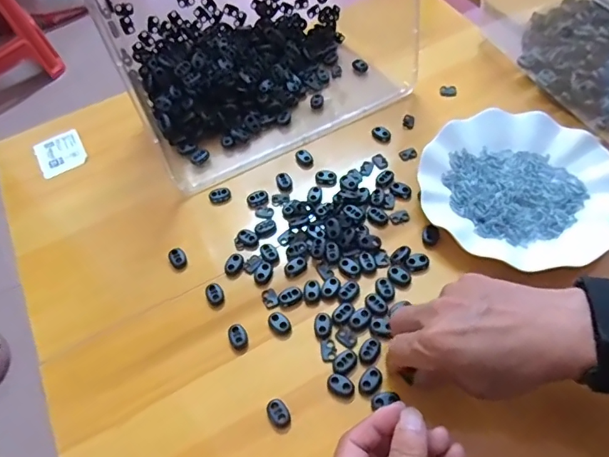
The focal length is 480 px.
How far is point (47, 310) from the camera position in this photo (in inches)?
16.48

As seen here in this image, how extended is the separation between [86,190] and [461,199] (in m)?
0.383

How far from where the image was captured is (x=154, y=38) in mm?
528

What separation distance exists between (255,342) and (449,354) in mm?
168

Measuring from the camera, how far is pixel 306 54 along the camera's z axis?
588mm

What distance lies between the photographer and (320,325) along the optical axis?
40.4cm

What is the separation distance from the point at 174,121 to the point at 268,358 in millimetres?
276

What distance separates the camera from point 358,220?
0.454 metres

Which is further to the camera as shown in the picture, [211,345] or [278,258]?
[278,258]

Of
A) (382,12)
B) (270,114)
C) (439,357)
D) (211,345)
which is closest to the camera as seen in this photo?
(439,357)

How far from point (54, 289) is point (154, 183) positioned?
14.6 cm

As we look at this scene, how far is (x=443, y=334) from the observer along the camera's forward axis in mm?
307

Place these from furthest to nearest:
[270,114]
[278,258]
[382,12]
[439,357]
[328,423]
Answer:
[382,12]
[270,114]
[278,258]
[328,423]
[439,357]

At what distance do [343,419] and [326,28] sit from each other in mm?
465

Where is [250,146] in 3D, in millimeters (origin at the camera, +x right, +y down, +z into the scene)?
(-60, -91, 535)

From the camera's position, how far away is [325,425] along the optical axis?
36.8 centimetres

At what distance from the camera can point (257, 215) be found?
0.480 m

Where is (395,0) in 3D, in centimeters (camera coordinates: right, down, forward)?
(11.4, -28.4, 60.2)

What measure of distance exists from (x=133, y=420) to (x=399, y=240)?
27.2 cm

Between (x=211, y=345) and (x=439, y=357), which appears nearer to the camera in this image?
(x=439, y=357)

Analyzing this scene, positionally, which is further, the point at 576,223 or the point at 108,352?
the point at 576,223

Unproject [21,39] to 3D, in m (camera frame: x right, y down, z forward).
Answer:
(-0.791, -0.527, 1.356)

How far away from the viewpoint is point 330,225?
1.488 ft
